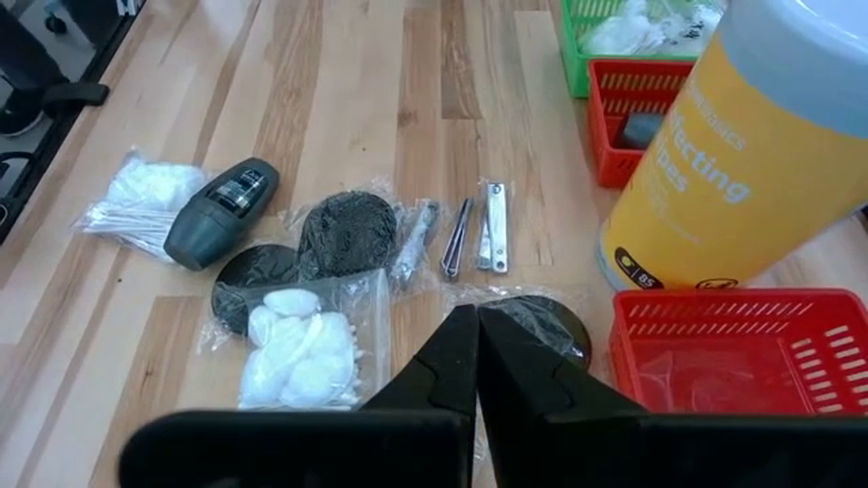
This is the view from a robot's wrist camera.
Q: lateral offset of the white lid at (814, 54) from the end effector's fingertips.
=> Right: 127 mm
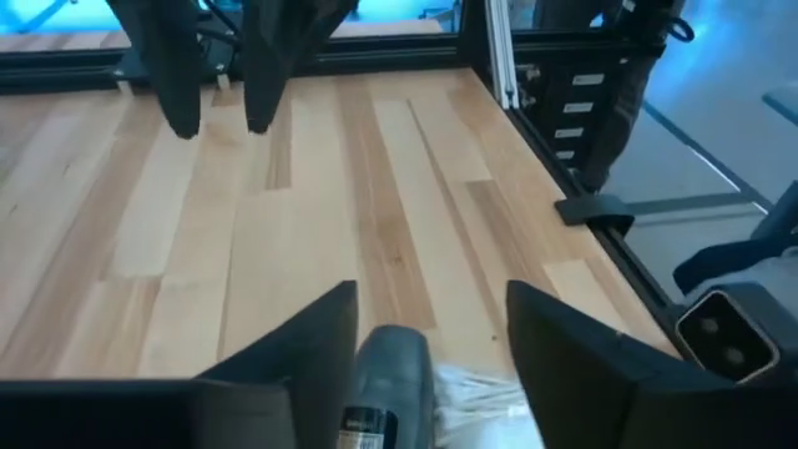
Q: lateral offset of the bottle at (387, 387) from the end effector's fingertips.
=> Left: 17 mm
